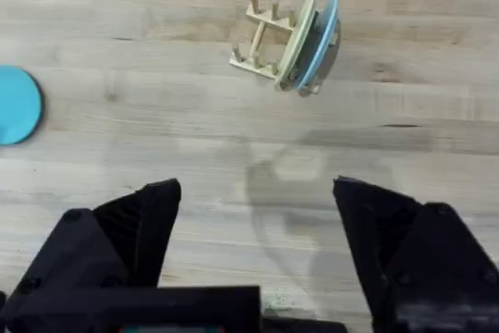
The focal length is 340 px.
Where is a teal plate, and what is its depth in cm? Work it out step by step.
Pixel: (3, 100)
Endpoints: (3, 66), (3, 144)
Apparent size = 144 − 66 = 78 px
Real size ≈ 11.4 cm
Distance = focal length × real size ÷ apparent size = 340 × 11.4 ÷ 78 = 49.7 cm
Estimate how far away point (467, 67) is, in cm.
45.2
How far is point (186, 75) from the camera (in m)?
0.477
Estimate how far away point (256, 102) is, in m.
0.471
